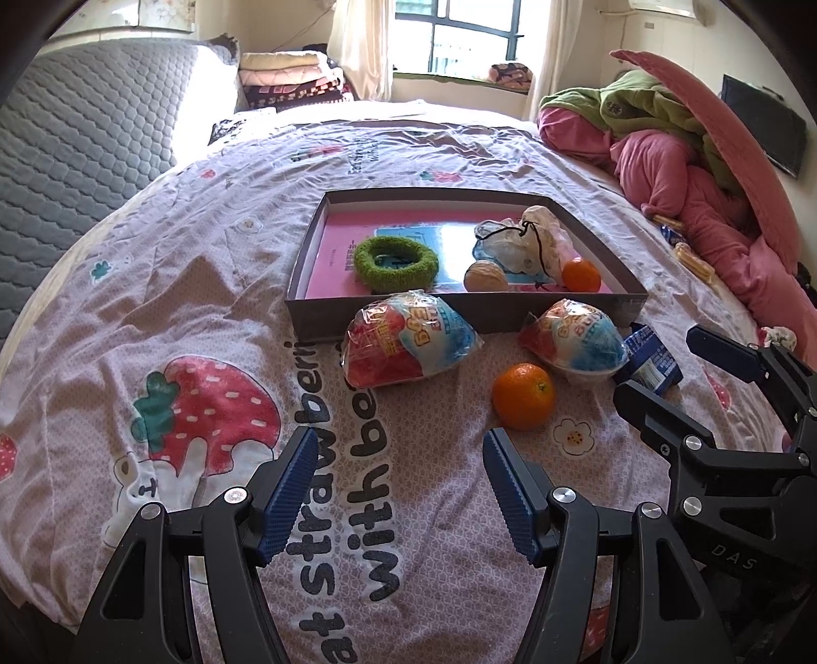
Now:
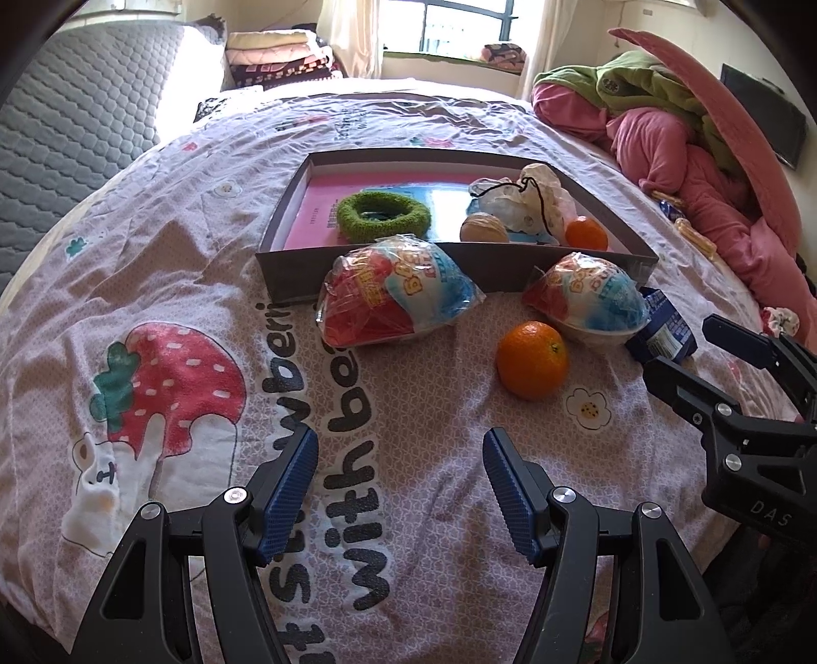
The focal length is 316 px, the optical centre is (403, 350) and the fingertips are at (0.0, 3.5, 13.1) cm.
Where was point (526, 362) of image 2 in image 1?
[516, 399]
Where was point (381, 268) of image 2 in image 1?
[395, 323]
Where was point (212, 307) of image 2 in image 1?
[244, 344]
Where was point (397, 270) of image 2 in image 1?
[408, 325]
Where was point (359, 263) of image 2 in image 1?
[377, 318]
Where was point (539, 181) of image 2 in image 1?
[538, 224]
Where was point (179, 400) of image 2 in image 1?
[221, 427]
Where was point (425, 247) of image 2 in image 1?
[432, 302]
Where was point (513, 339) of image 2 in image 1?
[505, 380]
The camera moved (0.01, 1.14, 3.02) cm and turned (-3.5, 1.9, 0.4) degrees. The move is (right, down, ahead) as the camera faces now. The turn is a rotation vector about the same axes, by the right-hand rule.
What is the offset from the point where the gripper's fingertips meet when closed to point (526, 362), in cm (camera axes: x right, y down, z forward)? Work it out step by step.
In image 1: (516, 399)
Lens distortion: small
Corrected for the turn = (516, 399) rotated by (3.5, -1.9, -0.4) degrees = (504, 378)
Shift in x = 504 - 526 = -22 px
Pixels from centre = 504 - 403 = 101 px
Depth = (focal length * move right - pixels from centre * move ahead) / shift = (316 * 0.01 - 101 * 3.02) / (-22) = (3.16 - 305.02) / (-22) = -301.86 / (-22) = 13.7 cm
Right of the camera ≈ 5.6 cm
Down from the camera ≈ 0.6 cm
Offset = (right, down, depth) - fingertips = (5.6, 0.6, 13.7) - (0.0, 3.5, 13.1) = (5.6, -2.9, 0.6) cm
Would the fingertips close on that exact spot? no
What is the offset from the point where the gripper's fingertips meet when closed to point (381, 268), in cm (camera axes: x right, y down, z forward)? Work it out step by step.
In image 1: (395, 323)
Lens distortion: too large to triangulate
Estimated depth ≈ 13.2 cm
Right of the camera = (x - centre x) * depth / focal length = (381 - 403) * 13.2 / 316 = -0.9 cm
Down from the camera = (y - centre y) * depth / focal length = (268 - 350) * 13.2 / 316 = -3.4 cm
Offset = (right, down, depth) - fingertips = (-0.9, -3.4, 13.2) - (0.0, 3.5, 13.1) = (-0.9, -6.9, 0.1) cm
Would the fingertips close on that exact spot? no
